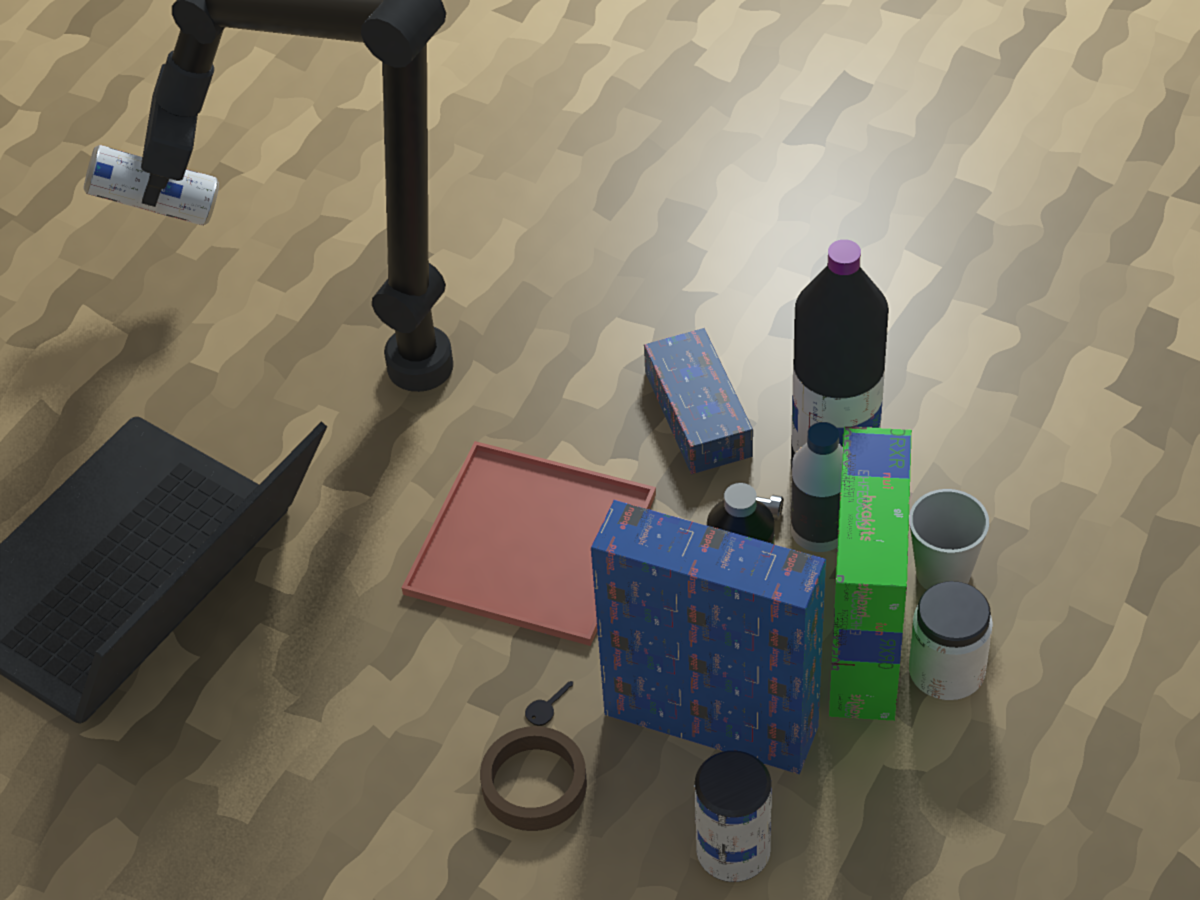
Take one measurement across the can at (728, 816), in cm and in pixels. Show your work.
Physical span: about 6.4 cm
Endpoints: (696, 816), (770, 816)
Span in the image = 770 - 696 = 74 px
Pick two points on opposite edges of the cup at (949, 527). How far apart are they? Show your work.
Physical span: about 8.7 cm
Endpoints: (945, 489), (956, 580)
Span in the image = sqrt((956 - 945)^2 + (580 - 489)^2) = 92 px
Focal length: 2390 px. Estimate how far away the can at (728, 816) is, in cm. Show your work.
Distance from the camera = focal length * physical span / span in the image = 2390 * 6.4 / 74 = 206.7 cm
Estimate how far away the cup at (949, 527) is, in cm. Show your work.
Distance from the camera = focal length * physical span / span in the image = 2390 * 8.7 / 92 = 226.0 cm
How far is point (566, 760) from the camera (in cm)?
220.8
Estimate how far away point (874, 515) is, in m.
2.103
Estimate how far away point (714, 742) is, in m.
2.202
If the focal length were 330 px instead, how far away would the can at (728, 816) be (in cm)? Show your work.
Distance from the camera = focal length * physical span / span in the image = 330 * 6.4 / 74 = 28.5 cm
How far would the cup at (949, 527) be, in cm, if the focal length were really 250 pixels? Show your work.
Distance from the camera = focal length * physical span / span in the image = 250 * 8.7 / 92 = 23.6 cm
